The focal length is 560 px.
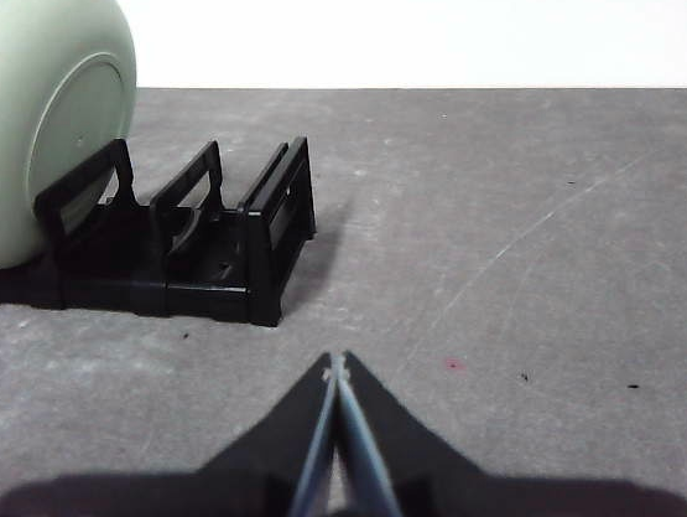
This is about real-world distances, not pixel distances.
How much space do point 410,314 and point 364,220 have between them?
0.13 metres

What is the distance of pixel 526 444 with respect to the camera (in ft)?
0.86

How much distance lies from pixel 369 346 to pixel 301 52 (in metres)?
0.56

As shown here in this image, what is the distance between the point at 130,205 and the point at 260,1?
0.42m

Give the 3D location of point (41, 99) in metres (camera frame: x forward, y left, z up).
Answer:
(0.298, 0.161, 0.085)

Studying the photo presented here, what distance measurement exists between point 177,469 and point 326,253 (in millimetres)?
195

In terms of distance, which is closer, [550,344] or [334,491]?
[334,491]

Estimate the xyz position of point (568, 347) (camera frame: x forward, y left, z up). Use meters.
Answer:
(0.314, -0.126, -0.050)

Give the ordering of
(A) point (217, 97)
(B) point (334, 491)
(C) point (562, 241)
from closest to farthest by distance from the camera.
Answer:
(B) point (334, 491), (C) point (562, 241), (A) point (217, 97)

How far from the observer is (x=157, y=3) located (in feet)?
2.49

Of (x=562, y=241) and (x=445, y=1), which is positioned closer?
(x=562, y=241)

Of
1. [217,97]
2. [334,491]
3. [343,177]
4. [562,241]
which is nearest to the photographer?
[334,491]

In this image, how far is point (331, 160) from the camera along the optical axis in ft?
1.83

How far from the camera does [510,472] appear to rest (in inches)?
9.81

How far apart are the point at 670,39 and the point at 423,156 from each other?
14.69 inches

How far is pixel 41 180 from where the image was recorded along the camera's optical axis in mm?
331

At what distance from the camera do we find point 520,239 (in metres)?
0.41

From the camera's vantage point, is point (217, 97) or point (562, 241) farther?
point (217, 97)

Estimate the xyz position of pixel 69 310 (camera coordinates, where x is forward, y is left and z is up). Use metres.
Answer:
(0.366, 0.180, -0.034)

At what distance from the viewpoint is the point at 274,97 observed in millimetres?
748

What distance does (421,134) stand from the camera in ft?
1.99

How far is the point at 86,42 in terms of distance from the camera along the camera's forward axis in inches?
12.63
